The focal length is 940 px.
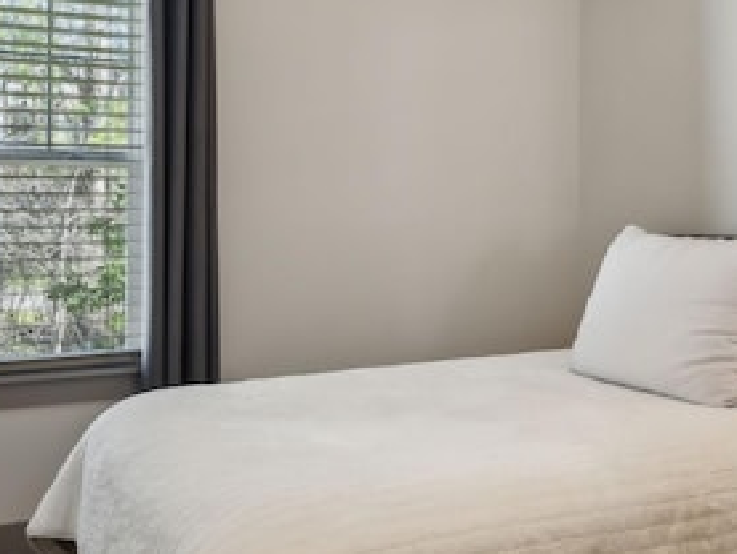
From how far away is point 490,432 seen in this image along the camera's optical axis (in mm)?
2186

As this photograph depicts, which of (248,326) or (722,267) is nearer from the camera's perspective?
(722,267)

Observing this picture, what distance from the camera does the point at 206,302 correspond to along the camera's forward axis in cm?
355

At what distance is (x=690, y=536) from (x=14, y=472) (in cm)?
250

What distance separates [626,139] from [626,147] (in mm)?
35

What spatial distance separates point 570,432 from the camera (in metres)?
2.15

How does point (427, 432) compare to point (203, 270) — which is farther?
point (203, 270)

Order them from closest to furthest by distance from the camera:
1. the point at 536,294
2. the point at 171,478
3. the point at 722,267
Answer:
the point at 171,478 < the point at 722,267 < the point at 536,294

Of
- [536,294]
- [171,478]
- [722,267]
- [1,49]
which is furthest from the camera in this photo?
[536,294]

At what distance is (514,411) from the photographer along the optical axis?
2.40m

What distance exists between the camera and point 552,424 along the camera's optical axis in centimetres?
224

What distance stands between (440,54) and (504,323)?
1.22m

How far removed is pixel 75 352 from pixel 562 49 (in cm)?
241

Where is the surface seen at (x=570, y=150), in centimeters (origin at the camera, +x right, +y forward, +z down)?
(94, 428, -59)

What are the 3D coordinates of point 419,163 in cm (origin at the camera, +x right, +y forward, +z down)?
(22, 401, -48)

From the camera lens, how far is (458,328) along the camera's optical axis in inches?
162

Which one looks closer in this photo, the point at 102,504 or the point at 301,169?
the point at 102,504

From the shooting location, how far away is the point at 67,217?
3.57 meters

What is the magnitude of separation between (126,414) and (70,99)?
1.44 meters

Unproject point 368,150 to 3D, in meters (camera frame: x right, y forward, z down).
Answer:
(0.01, 3.92, -0.52)

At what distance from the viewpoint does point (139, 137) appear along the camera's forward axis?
11.8ft

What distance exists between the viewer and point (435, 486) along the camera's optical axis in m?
1.81

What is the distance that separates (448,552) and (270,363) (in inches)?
86.8
